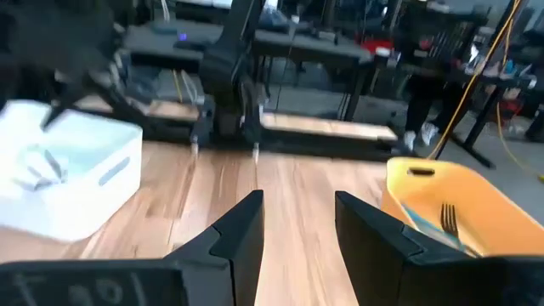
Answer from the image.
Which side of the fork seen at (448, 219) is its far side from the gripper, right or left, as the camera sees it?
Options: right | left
right

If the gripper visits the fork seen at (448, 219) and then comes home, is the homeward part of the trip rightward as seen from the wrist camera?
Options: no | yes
no

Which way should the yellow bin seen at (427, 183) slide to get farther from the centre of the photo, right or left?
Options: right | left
right

